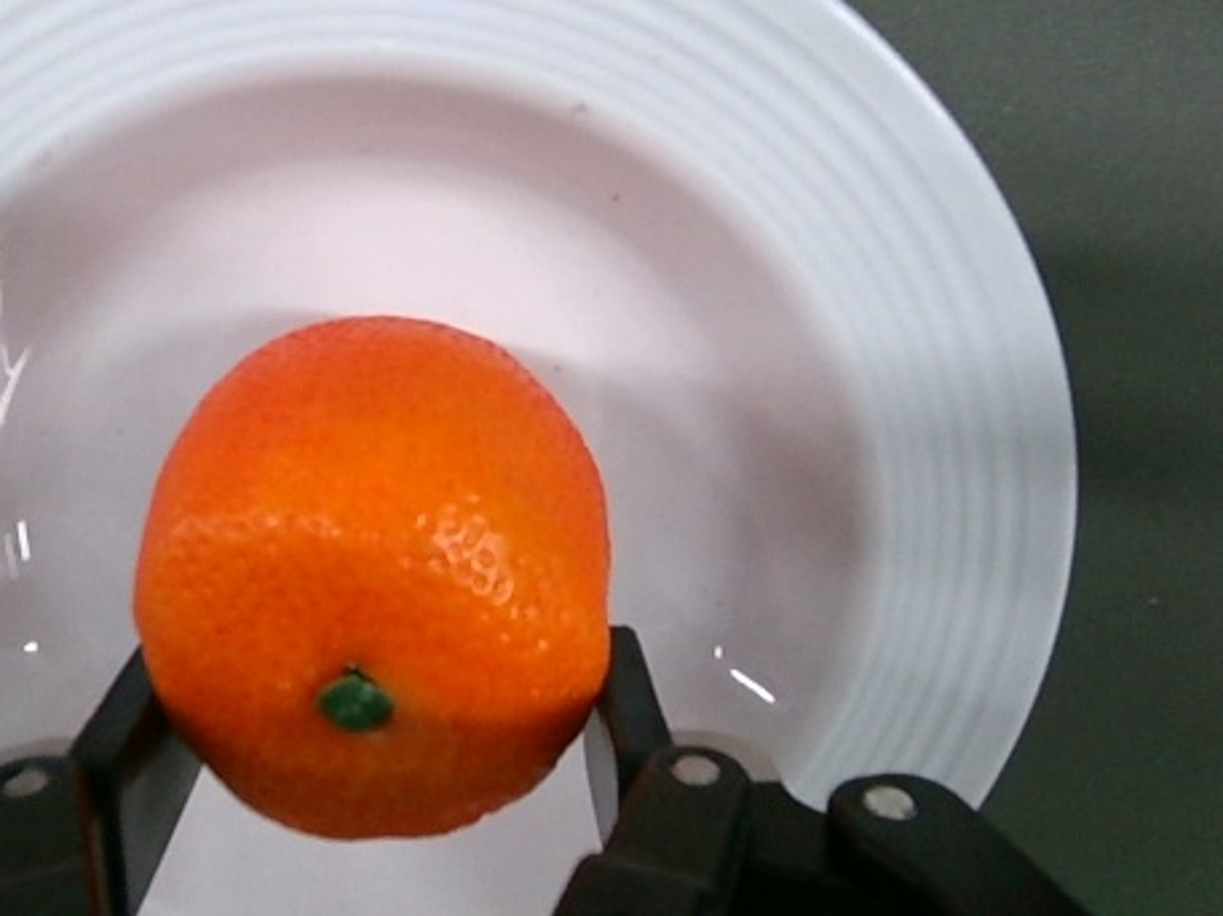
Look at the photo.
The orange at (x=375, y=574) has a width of 6.0 cm.
